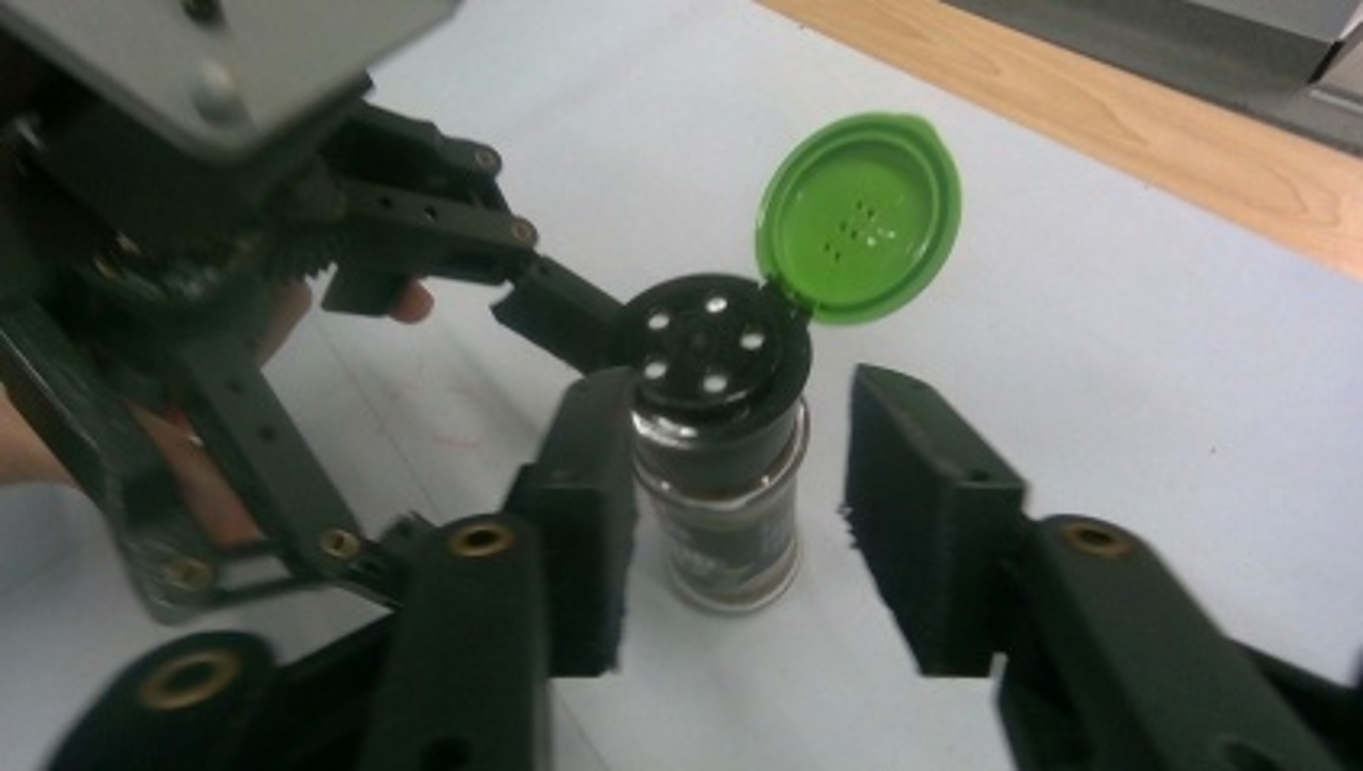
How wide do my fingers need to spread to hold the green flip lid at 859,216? Around 3.5 centimeters, I'd say.
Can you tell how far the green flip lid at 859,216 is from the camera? It's about 13.1 centimeters away.
